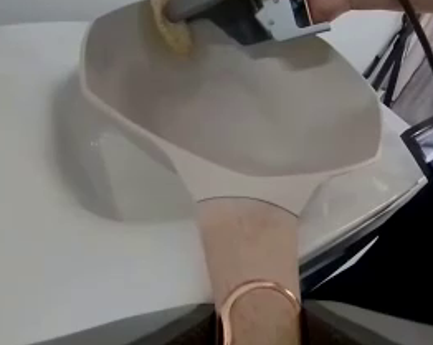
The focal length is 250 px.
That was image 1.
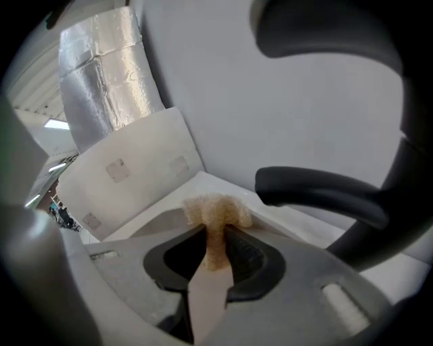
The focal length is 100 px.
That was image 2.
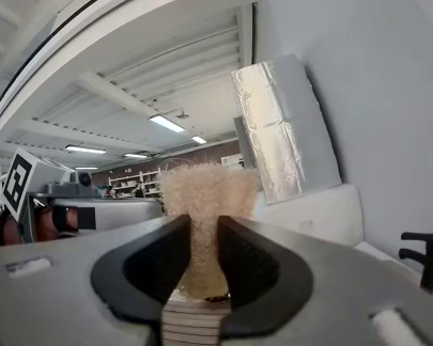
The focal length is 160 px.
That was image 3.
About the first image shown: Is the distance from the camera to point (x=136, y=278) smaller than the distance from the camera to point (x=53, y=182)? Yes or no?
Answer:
yes
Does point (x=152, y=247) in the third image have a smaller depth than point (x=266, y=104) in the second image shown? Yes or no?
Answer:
yes
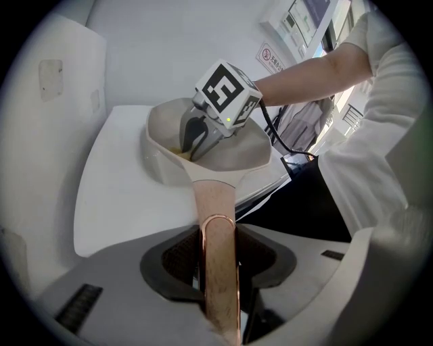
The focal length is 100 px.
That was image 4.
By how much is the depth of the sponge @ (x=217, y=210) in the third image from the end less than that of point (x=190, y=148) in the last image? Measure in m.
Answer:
0.126 metres
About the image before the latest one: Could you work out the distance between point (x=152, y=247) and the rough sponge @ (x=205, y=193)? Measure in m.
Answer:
0.051 metres
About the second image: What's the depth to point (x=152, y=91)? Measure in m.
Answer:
0.271 metres
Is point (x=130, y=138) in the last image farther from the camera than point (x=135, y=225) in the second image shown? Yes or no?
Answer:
no
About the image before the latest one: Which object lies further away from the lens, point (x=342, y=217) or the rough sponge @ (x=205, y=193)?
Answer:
point (x=342, y=217)
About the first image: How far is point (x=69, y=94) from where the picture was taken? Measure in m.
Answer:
0.227 metres
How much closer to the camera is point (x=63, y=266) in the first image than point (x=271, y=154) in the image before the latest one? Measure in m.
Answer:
0.576 metres
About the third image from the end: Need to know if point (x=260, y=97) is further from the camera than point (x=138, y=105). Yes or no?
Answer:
no
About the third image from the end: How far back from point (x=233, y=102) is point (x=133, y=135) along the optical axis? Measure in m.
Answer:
0.072 metres
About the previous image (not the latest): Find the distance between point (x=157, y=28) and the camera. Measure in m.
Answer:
0.902 metres
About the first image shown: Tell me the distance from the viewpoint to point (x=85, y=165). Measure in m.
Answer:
0.193 metres
